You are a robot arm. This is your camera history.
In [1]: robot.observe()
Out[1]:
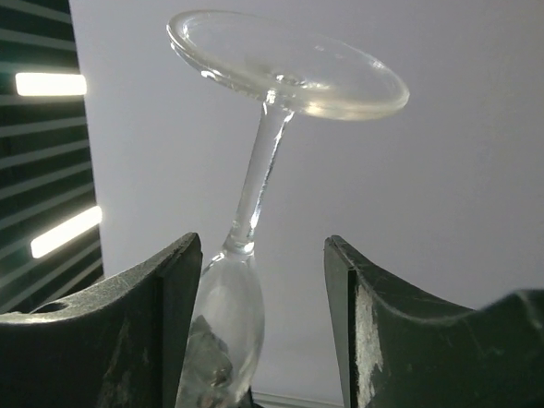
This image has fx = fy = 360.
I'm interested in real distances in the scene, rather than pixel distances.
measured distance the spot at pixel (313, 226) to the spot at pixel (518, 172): 294 mm.
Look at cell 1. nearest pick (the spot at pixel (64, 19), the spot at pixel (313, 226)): The spot at pixel (313, 226).
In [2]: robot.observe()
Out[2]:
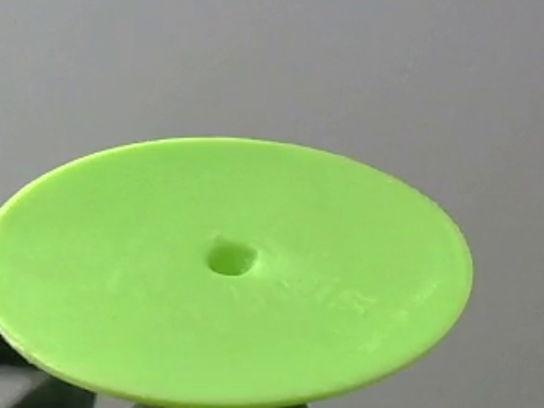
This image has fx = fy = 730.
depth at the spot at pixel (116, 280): 102 mm.
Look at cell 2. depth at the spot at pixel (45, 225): 111 mm.
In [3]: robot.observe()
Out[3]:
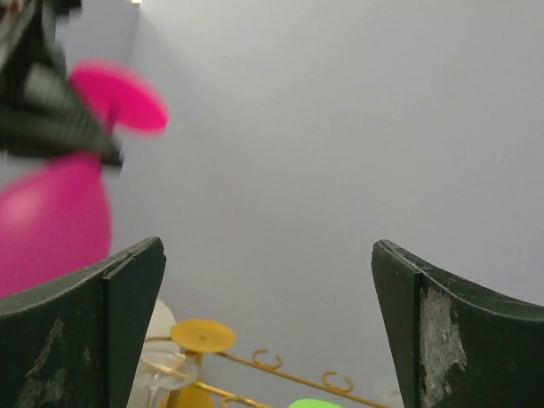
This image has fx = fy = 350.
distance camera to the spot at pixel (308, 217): 696 mm.
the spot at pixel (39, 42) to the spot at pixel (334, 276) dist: 575 mm.
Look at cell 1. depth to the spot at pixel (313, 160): 529 mm.
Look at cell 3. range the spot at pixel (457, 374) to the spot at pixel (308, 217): 621 mm.
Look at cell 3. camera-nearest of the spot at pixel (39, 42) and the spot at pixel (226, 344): The spot at pixel (39, 42).
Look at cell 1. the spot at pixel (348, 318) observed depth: 98 mm.
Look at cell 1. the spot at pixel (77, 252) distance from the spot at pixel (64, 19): 1506 mm.
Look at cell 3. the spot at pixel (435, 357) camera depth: 87 mm.
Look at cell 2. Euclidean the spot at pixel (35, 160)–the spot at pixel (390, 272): 580 mm.
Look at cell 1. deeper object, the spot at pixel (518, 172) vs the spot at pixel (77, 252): The spot at pixel (77, 252).
